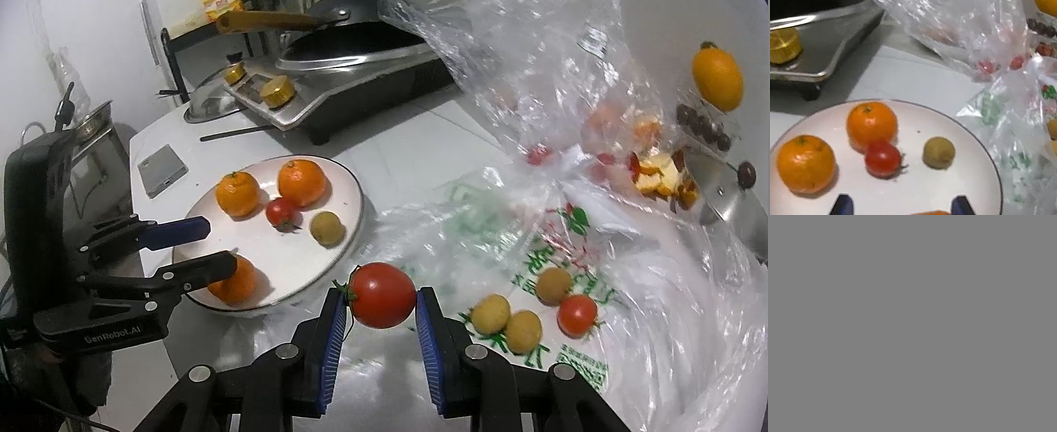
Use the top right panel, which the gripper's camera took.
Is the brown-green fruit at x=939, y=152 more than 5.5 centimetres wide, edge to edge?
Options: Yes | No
No
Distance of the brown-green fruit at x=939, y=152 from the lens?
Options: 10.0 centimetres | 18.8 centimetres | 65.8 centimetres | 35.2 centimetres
18.8 centimetres
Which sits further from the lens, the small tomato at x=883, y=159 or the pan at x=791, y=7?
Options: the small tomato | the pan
the pan
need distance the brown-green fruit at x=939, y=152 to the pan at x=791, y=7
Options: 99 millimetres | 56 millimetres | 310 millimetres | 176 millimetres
310 millimetres
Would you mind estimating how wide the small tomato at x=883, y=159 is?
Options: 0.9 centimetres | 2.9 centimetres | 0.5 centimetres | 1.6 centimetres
2.9 centimetres
